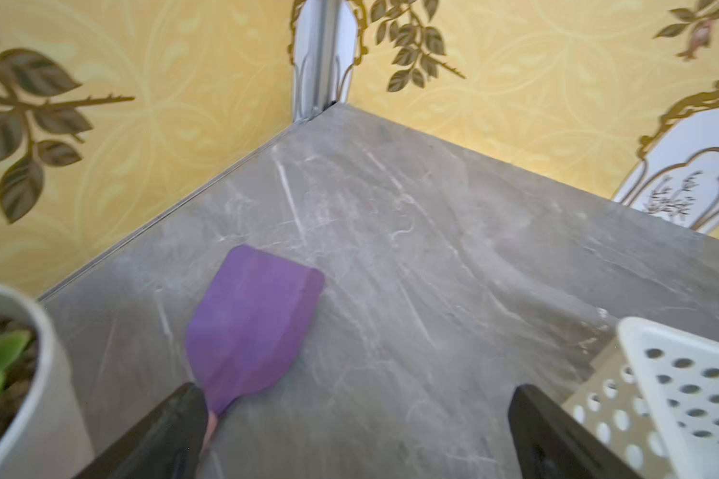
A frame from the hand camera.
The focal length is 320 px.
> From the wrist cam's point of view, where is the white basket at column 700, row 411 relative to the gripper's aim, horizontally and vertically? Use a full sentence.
Relative to where the gripper currently aims, the white basket at column 700, row 411 lies 206 millimetres right and 92 millimetres down.
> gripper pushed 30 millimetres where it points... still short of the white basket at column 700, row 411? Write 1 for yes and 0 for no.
1
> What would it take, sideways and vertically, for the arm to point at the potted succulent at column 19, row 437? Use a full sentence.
To center the potted succulent at column 19, row 437 on the tool axis, the gripper moves 92 millimetres left and 2 millimetres down.
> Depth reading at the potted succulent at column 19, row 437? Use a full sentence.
The depth of the potted succulent at column 19, row 437 is 89 millimetres.
